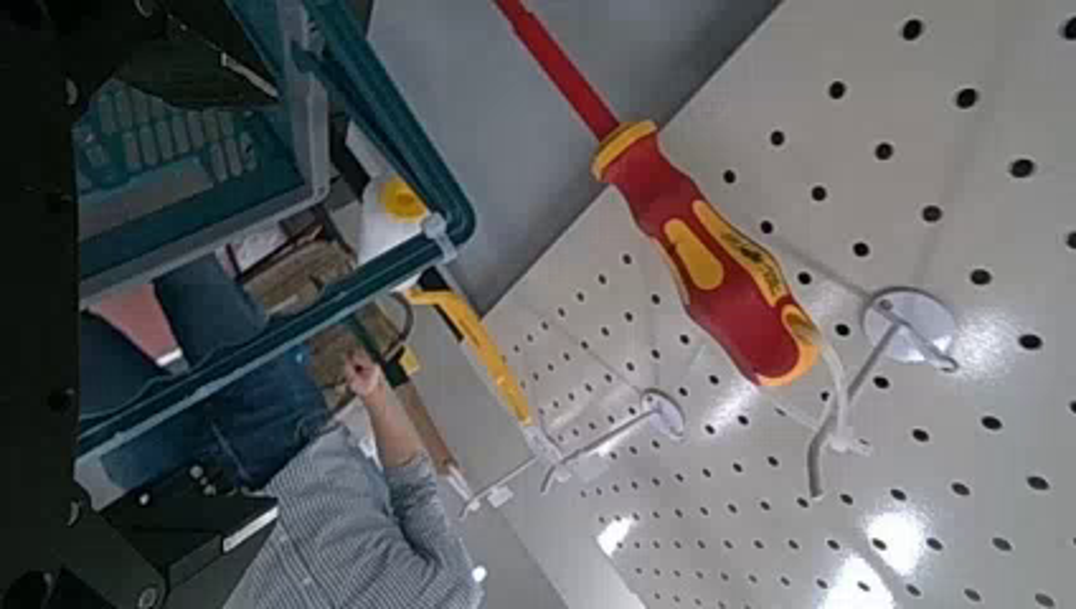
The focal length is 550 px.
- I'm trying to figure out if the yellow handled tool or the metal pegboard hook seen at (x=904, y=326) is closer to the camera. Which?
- Looks like the metal pegboard hook.
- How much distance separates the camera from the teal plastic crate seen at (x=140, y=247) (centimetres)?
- About 31.5 cm from the camera.
